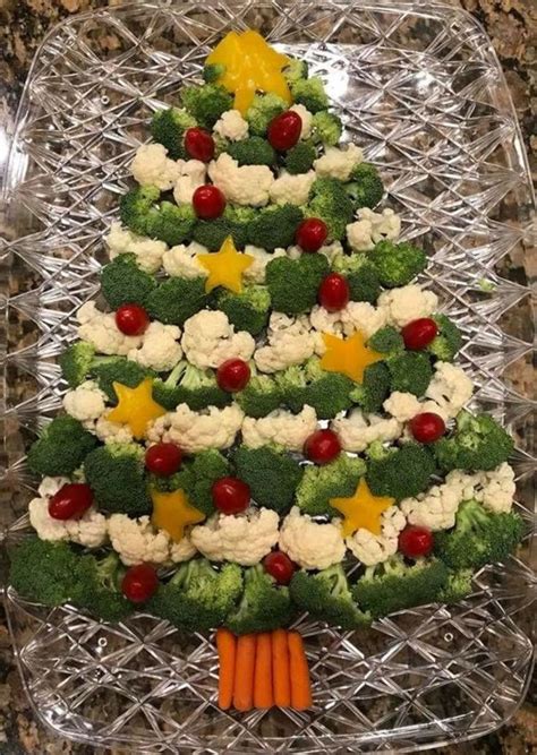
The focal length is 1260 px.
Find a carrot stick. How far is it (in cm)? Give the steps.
Pixel: (281, 669)
Edges: (279, 629), (282, 706)
Size in the image = √((282 − 279)² + (706 − 629)²) = 77 px
Physical size ≈ 5.2 cm
Distance = focal length × physical size / size in the image = 1260 × 5.2 / 77 = 85.1 cm
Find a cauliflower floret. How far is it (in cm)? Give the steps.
Pixel: (197, 428)
Edges: (147, 432), (241, 423)
Size in the image = √((241 − 147)² + (432 − 423)²) = 94 px
Physical size ≈ 6.3 cm
Distance = focal length × physical size / size in the image = 1260 × 6.3 / 94 = 84.4 cm
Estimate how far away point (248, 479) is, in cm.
83.8
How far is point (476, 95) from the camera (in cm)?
91.6
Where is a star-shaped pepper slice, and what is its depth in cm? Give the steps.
Pixel: (361, 509)
Edges: (343, 515), (394, 500)
Size in the image = √((394 − 343)² + (515 − 500)²) = 53 px
Physical size ≈ 3.6 cm
Distance = focal length × physical size / size in the image = 1260 × 3.6 / 53 = 85.6 cm
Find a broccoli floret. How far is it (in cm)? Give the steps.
Pixel: (400, 585)
Edges: (354, 597), (448, 573)
Size in the image = √((448 − 354)² + (597 − 573)²) = 97 px
Physical size ≈ 6.5 cm
Distance = focal length × physical size / size in the image = 1260 × 6.5 / 97 = 84.4 cm
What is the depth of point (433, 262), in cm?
90.5
